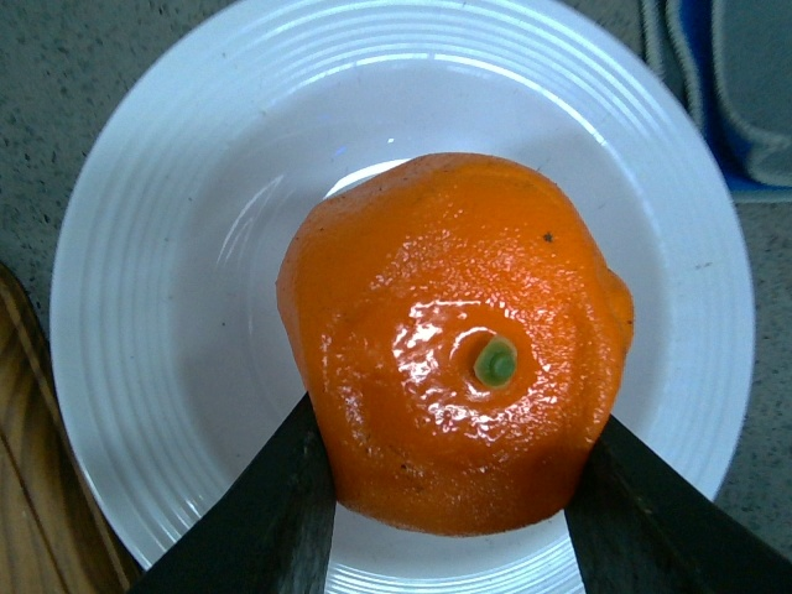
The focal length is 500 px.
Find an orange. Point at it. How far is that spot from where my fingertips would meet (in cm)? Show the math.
Where the fingertips would meet: at (445, 393), depth ≈ 10.2 cm
Orange: at (454, 308), depth ≈ 7.5 cm
Forward = object depth - fingertip depth = 7.5 - 10.2 = -2.7 cm
Right of the fingertips ≈ -0.1 cm
Down from the fingertips ≈ -1.8 cm
Total distance = √(forward² + right² + down²) = √((-2.7)² + (-0.1)² + (-1.8)²) = 3.2 cm
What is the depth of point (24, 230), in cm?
16.0
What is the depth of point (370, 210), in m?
0.08
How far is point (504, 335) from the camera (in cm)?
7.5
